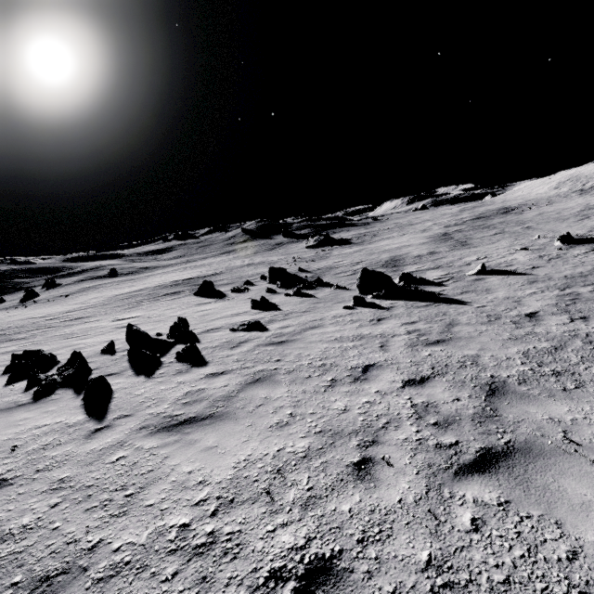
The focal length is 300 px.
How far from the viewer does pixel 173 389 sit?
6.03 metres

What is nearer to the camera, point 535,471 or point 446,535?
point 446,535

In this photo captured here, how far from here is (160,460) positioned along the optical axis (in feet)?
12.5

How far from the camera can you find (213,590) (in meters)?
2.21

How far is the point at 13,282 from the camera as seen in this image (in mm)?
60219

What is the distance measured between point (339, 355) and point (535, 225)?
3417 cm

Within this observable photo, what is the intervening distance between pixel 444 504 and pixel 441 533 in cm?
32

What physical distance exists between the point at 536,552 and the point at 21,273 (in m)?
91.8

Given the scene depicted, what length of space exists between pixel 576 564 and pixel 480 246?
86.7ft

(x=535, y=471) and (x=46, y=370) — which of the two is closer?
(x=535, y=471)

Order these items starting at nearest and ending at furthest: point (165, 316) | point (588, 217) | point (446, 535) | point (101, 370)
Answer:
1. point (446, 535)
2. point (101, 370)
3. point (165, 316)
4. point (588, 217)

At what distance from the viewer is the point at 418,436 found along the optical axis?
3785mm

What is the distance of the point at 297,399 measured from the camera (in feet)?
16.6

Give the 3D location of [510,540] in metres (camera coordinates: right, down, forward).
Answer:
(1.71, 1.96, 2.39)

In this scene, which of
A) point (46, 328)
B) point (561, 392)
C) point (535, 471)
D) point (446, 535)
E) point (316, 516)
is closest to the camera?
point (446, 535)

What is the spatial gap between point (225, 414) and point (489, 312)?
28.0 feet

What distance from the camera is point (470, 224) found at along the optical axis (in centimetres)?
4325

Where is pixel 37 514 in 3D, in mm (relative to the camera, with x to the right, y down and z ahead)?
(-2712, 2276, 3105)

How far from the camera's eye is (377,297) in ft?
44.4

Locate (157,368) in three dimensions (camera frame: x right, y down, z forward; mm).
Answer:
(-3513, 1785, 7469)

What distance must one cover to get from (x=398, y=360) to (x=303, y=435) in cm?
309

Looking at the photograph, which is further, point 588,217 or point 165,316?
point 588,217

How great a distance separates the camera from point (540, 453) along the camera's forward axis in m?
3.33
